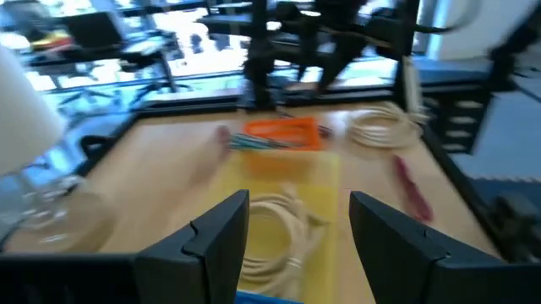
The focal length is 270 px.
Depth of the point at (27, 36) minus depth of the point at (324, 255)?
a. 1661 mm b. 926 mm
a
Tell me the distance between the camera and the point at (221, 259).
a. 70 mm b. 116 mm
a
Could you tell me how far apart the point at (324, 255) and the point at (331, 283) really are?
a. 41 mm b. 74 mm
a
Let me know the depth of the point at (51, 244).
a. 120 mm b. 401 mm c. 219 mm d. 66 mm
b
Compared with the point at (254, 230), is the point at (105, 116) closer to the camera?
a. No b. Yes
a
